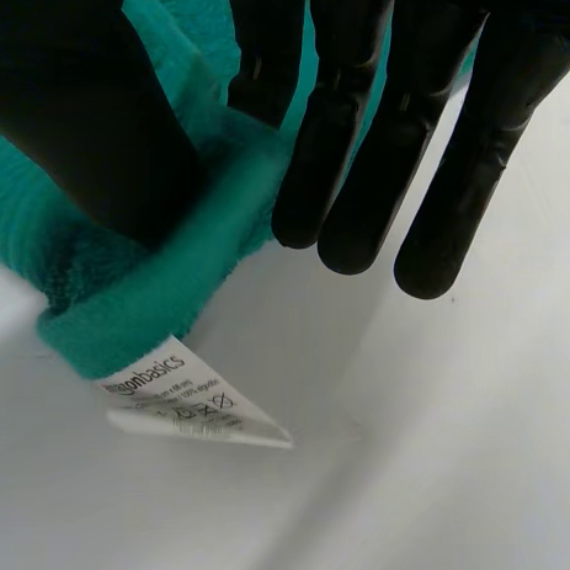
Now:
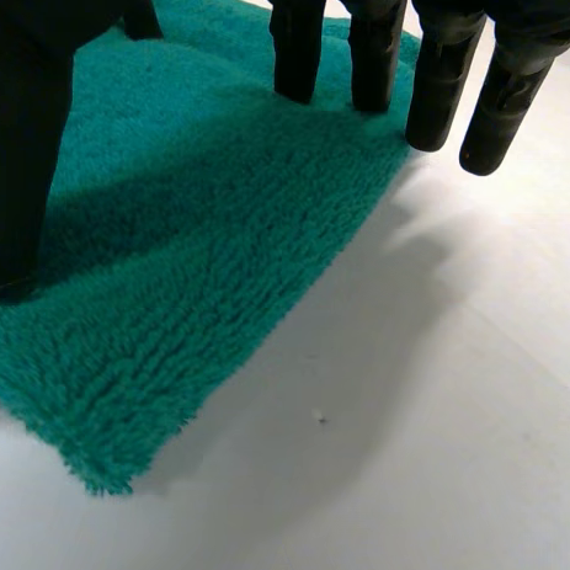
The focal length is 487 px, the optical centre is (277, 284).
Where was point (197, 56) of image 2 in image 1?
out of view
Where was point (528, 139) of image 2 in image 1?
out of view
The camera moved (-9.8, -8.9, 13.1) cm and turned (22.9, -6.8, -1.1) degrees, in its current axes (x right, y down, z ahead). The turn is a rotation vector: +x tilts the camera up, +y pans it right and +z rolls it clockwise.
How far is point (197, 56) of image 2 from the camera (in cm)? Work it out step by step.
Match in image 1: out of view, so can't triangulate
Depth ≈ 22.5 cm
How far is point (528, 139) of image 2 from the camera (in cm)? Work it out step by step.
Match in image 1: out of view, so can't triangulate
Depth ≈ 28.2 cm
